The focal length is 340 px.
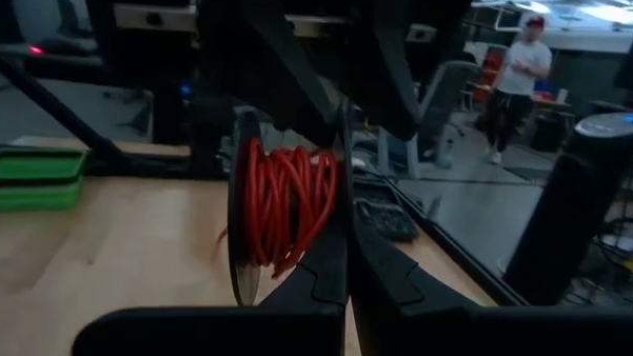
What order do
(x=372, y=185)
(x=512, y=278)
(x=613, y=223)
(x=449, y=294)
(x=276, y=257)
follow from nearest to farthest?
(x=449, y=294) < (x=276, y=257) < (x=372, y=185) < (x=512, y=278) < (x=613, y=223)

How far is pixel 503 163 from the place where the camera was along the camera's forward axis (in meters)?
4.37

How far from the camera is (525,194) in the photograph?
3.39 meters

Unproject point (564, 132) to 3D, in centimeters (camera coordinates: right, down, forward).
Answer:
(353.0, -65.4, 485.4)

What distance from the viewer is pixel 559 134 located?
488.7 cm

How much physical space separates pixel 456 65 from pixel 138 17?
195.8 centimetres

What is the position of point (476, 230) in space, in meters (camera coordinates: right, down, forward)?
(1.161, 0.378, 2.483)

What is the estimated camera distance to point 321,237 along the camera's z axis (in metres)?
0.09

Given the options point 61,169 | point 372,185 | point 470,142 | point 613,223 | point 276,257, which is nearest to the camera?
point 276,257

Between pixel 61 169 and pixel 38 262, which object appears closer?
pixel 38 262

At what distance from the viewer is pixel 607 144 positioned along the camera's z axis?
0.74 metres

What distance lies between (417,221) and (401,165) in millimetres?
1544

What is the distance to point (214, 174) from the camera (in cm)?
62.3

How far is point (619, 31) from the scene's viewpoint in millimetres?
4326

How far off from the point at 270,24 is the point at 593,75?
5.91 meters

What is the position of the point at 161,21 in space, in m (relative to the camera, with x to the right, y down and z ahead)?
(-0.069, -0.070, 0.150)

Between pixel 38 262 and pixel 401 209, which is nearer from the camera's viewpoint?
pixel 38 262

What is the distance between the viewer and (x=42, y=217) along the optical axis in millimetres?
439

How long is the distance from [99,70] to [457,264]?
3.059 feet

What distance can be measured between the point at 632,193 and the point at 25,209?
3.26m

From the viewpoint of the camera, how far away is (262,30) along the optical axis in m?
0.13

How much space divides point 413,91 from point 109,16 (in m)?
0.13

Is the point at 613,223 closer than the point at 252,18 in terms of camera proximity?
No
